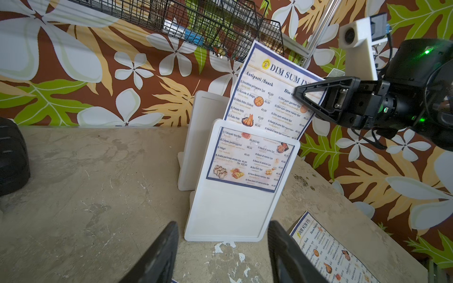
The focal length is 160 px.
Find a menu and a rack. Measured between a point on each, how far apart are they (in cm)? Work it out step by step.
Menu: pixel (250, 158), depth ≈ 27.2 cm
Rack: pixel (222, 26), depth ≈ 32.7 cm
Gap across the image ≈ 25.5 cm
Depth gap = 32.7 − 27.2 = 5.5 cm
Total distance = √(gap across the image² + depth gap²) = √(25.5² + 5.5²) = 26.1 cm
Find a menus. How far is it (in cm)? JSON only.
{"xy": [263, 106], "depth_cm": 25.2}
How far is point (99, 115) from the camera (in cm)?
46.2
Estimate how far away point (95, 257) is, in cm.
23.3
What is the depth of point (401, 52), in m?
0.243
